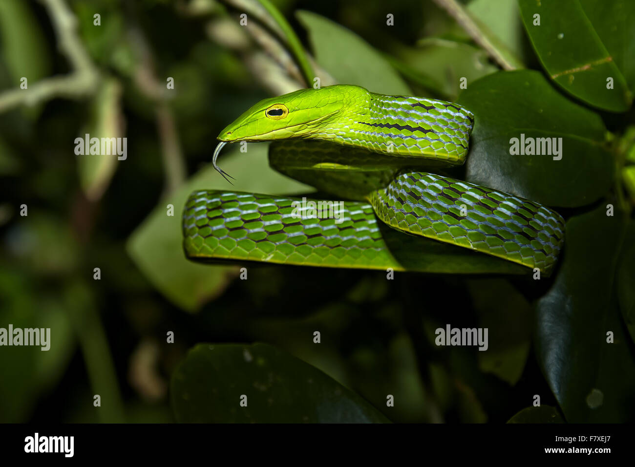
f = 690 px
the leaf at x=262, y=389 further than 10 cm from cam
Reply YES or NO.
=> YES.
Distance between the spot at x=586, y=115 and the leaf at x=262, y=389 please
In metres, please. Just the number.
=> 0.11
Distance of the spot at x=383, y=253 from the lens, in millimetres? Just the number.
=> 183
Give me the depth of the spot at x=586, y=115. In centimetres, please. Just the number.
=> 18
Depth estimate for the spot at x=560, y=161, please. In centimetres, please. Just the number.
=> 18
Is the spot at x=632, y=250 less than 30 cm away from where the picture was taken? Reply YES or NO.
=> YES.
